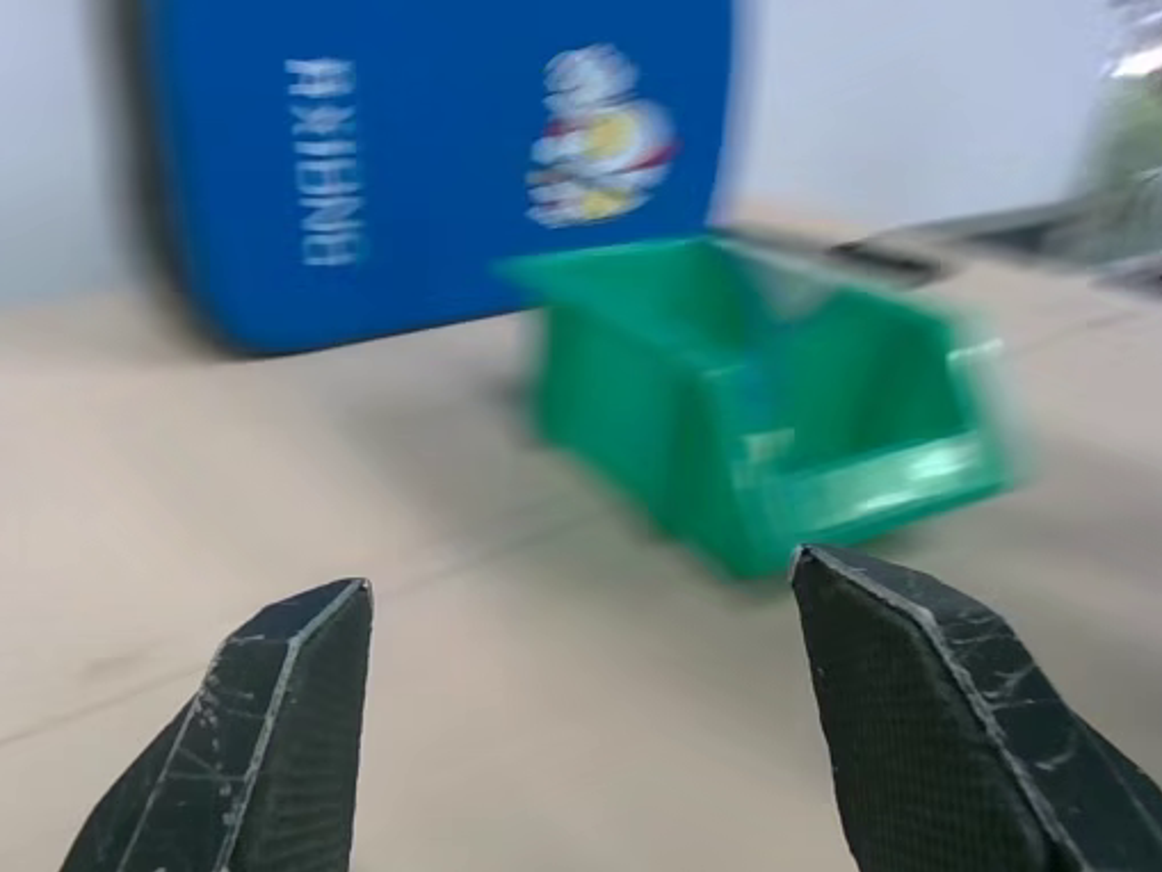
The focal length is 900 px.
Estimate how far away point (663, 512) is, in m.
0.306
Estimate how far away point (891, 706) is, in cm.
7.7
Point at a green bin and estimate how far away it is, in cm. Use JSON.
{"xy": [701, 400], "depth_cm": 26.8}
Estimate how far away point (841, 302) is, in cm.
33.7
